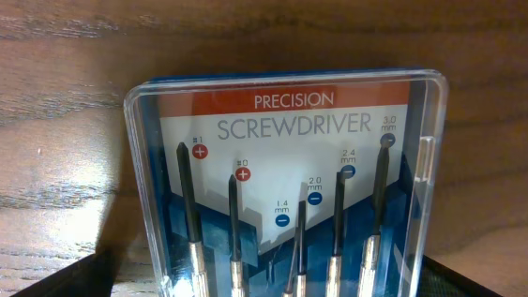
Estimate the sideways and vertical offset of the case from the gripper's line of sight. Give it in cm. right by 0.6 centimetres and up by 4.8 centimetres
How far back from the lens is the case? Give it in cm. 7.6 centimetres
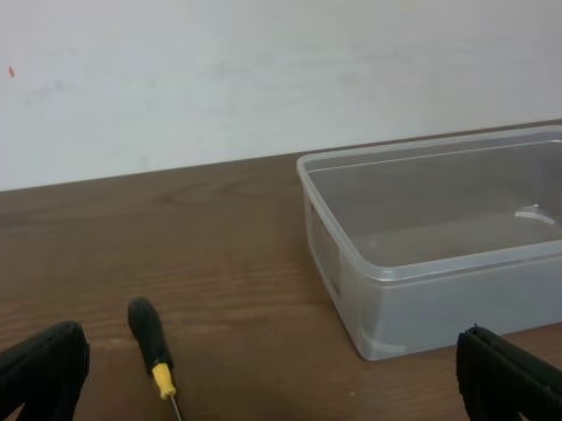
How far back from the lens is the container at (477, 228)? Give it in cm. 41.9 centimetres
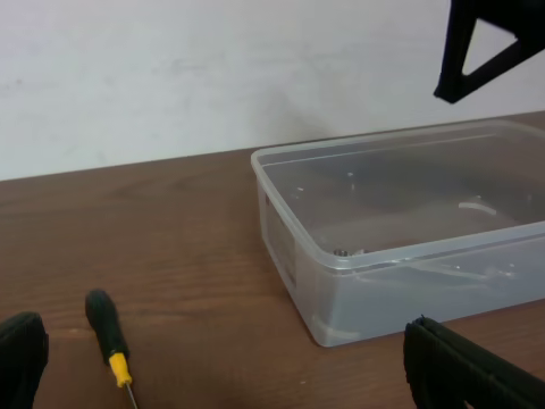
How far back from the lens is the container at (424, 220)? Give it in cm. 42.1 centimetres
